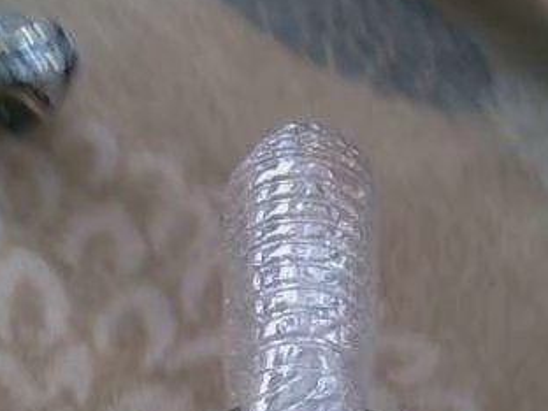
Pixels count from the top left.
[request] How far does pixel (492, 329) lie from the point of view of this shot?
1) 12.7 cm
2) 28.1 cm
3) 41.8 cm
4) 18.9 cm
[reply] 3
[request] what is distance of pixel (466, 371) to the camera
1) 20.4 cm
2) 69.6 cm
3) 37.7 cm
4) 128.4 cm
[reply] 3
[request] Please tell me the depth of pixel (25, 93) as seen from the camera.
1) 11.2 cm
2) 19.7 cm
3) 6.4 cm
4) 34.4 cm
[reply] 4
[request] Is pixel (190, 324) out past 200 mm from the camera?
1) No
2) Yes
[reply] 2
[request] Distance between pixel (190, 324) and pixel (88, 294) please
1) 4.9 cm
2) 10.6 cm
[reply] 1
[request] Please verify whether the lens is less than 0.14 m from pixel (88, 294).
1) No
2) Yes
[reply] 1
